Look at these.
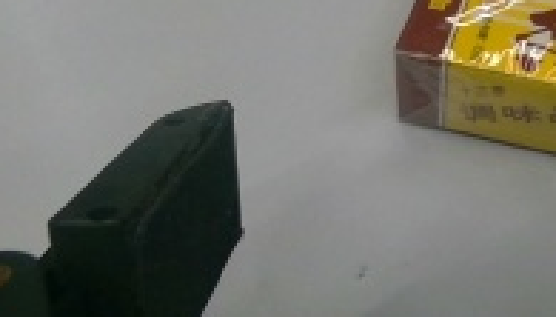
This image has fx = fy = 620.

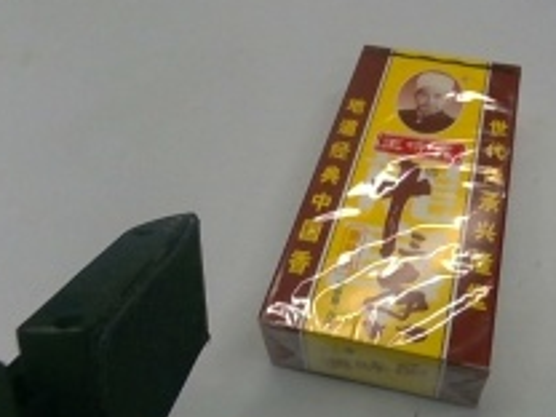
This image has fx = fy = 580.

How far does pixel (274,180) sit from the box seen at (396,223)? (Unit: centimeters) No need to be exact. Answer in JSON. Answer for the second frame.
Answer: {"estimate_cm": 6}
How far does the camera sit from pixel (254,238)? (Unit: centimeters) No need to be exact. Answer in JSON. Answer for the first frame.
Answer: {"estimate_cm": 14}
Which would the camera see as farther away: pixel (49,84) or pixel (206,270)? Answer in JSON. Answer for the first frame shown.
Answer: {"estimate": "pixel (49,84)"}
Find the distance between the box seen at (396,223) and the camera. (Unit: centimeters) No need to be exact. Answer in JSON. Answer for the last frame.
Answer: {"estimate_cm": 16}
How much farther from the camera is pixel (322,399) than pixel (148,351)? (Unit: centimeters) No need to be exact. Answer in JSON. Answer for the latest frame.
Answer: {"estimate_cm": 8}
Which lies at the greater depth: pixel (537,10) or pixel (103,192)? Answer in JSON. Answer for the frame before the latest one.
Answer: {"estimate": "pixel (537,10)"}
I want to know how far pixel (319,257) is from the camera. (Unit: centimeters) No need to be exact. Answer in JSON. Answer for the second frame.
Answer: {"estimate_cm": 16}
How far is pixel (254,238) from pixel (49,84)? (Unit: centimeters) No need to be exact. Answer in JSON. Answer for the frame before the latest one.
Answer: {"estimate_cm": 8}
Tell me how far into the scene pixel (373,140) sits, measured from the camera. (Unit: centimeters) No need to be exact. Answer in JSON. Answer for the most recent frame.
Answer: {"estimate_cm": 18}
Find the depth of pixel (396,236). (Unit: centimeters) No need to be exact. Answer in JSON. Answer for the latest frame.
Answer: {"estimate_cm": 16}
